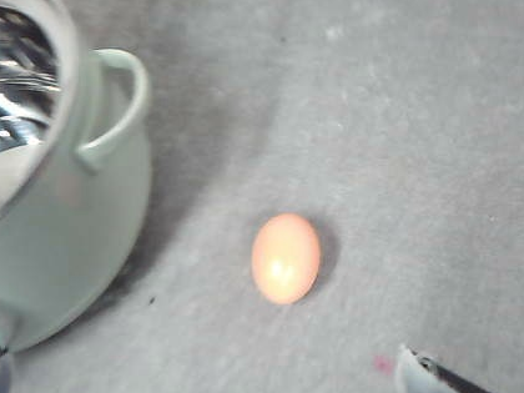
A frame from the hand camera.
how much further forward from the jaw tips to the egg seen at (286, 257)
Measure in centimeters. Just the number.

20.0

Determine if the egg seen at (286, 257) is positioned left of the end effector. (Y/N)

N

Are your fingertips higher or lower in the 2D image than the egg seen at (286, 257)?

lower

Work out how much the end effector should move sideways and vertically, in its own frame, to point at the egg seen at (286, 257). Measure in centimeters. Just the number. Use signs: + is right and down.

[4.2, 5.3]

